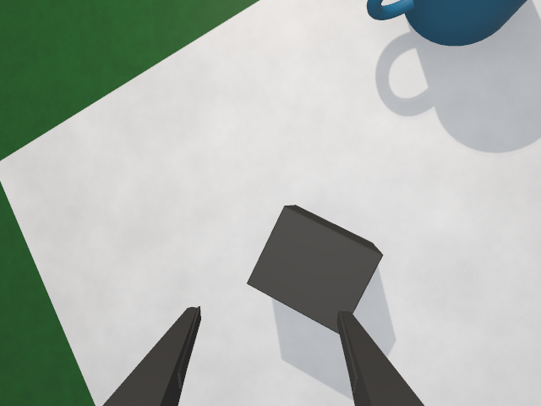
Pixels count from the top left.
The surface at (494, 153): lateral and vertical shift needed to align the TCP?
Answer:
Right 6.9 in, then up 0.4 in.
In the left-right direction, how far is the box at pixel (314, 266) from the fingers?
Answer:
Right 1.1 in.
How far do the arm's fingertips sit from the surface at (420, 191)?
Answer:
About 8.3 in.
